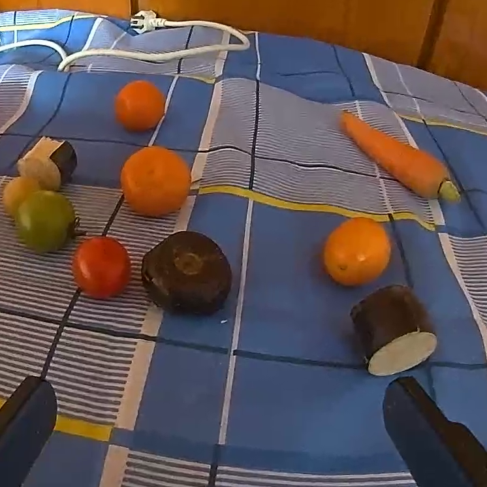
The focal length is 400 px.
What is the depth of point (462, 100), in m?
0.388
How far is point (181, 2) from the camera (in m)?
0.433
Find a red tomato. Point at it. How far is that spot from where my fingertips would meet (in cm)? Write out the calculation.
Where the fingertips would meet: at (222, 370), depth ≈ 12.9 cm
Red tomato: at (102, 259), depth ≈ 18.1 cm
Ahead = object depth − fingertip depth = 18.1 − 12.9 = 5.2 cm
Right of the fingertips ≈ -5.5 cm
Down from the fingertips ≈ -3.7 cm
Distance = √(ahead² + right² + down²) = √(5.2² + (-5.5)² + (-3.7)²) = 8.4 cm
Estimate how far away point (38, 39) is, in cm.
42.2
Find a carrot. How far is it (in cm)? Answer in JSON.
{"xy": [410, 168], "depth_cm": 25.7}
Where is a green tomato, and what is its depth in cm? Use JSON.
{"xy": [44, 218], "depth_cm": 19.4}
